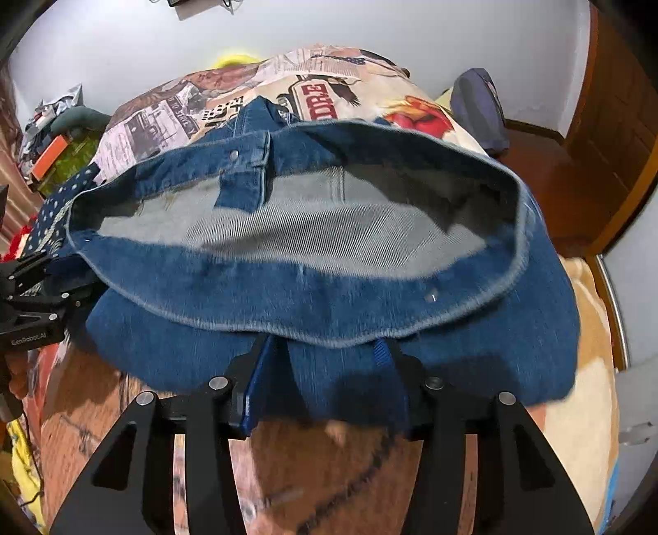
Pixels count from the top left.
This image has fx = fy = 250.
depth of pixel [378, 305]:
13.0cm
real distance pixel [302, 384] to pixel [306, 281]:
5.5cm
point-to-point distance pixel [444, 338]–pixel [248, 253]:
12.4cm
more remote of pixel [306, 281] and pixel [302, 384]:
Pixel [306, 281]
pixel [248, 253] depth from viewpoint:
15.3cm
